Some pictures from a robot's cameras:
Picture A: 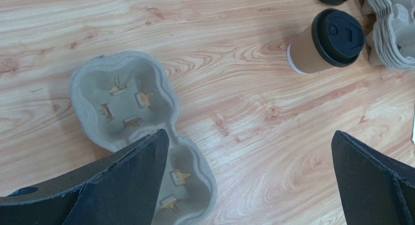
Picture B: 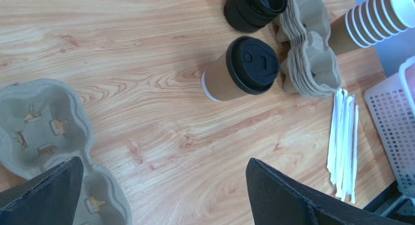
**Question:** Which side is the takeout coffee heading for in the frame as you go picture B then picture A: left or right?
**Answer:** right

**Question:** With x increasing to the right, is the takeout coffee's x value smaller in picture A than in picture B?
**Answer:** no

